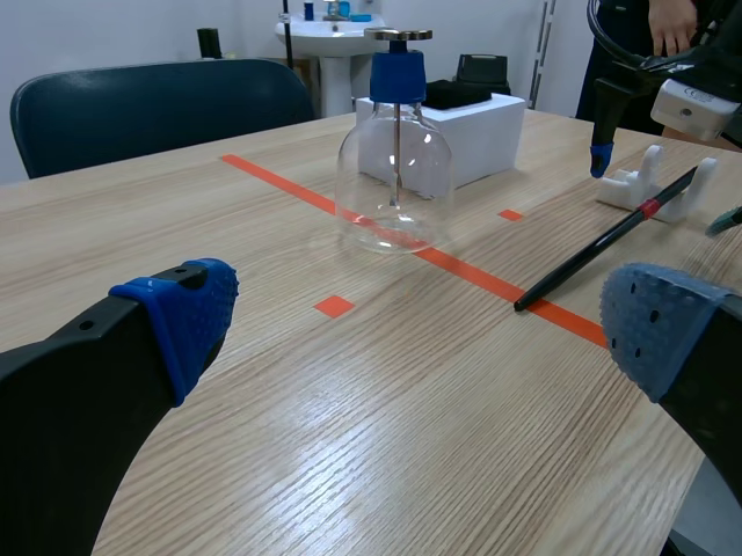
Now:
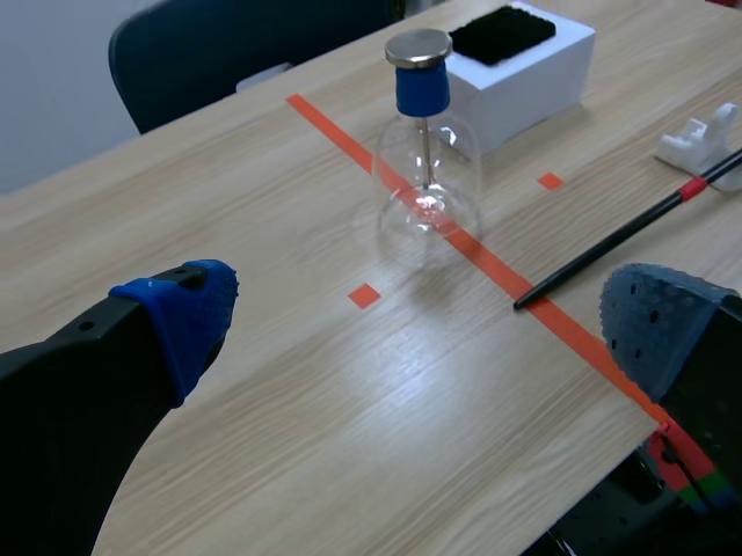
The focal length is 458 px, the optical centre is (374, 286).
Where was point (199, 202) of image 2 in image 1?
[112, 229]
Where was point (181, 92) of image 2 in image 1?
[94, 154]
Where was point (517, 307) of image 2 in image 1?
[518, 308]
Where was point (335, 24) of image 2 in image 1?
[265, 120]
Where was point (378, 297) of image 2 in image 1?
[352, 306]
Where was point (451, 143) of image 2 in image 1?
[428, 138]
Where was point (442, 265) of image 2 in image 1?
[421, 277]
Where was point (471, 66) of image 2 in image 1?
[423, 109]
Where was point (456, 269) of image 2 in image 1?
[438, 280]
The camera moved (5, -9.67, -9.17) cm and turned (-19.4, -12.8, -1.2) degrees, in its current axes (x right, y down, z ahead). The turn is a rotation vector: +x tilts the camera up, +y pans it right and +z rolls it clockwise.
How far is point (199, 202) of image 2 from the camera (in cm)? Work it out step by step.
Match in image 1: (112, 229)
Lens distortion: small
Without the rotation = (112, 229) rotated by (19.4, 12.8, 1.2) degrees = (219, 67)
Disparity in y = 67 - 202 = -135 px
Pixels from centre = 67 - 286 = -219 px
Depth = (focal length × move down - pixels from centre × move ahead) / disparity = (458 × (-9.67) - (-219) × (-9.17)) / (-135) = (-4428.86 - 2008.23) / (-135) = -6437.09 / (-135) = 47.7 cm
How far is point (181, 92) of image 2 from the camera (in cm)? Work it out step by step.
Match in image 1: (94, 154)
Lens distortion: small
Without the rotation = (94, 154) rotated by (19.4, 12.8, 1.2) degrees = (191, -18)
Disparity in y = -18 - 92 = -110 px
Pixels from centre = -18 - 286 = -304 px
Depth = (focal length × move down - pixels from centre × move ahead) / disparity = (458 × (-9.67) - (-304) × (-9.17)) / (-110) = (-4428.86 - 2787.68) / (-110) = -7216.54 / (-110) = 65.6 cm
